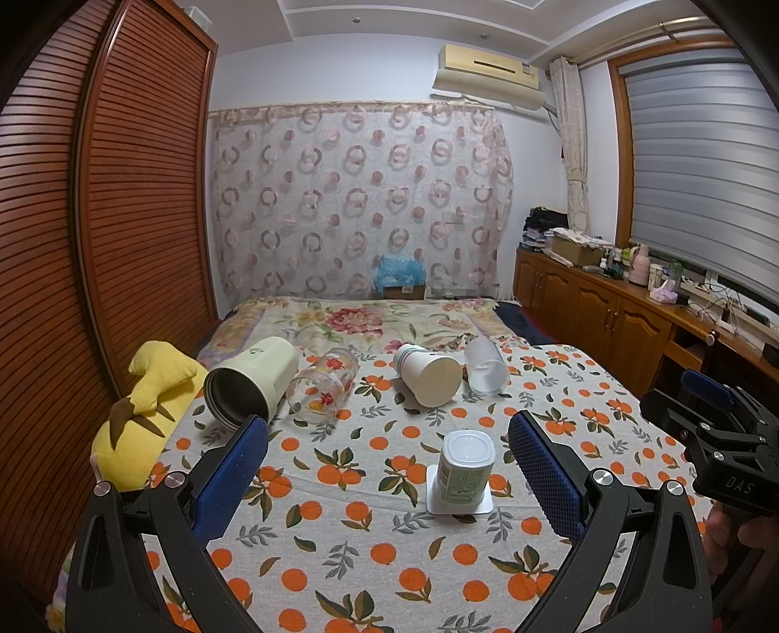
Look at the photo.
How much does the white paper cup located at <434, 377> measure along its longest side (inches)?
4 in
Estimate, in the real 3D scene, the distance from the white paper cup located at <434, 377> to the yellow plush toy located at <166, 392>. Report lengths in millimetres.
539 mm
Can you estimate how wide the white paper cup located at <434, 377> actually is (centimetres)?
6 cm
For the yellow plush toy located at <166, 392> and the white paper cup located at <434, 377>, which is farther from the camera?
The yellow plush toy
